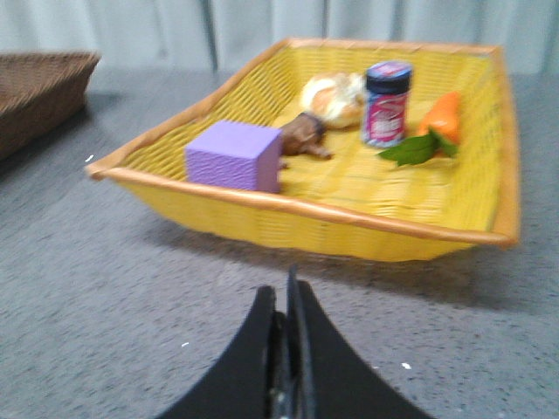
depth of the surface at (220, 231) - 32.6 cm
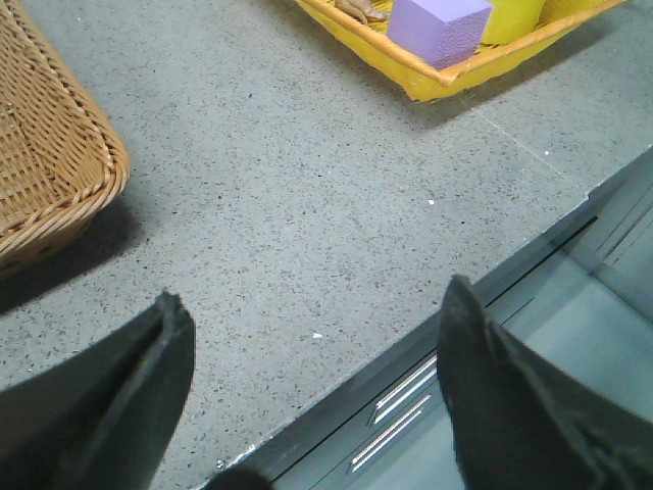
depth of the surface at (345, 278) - 32.6 cm
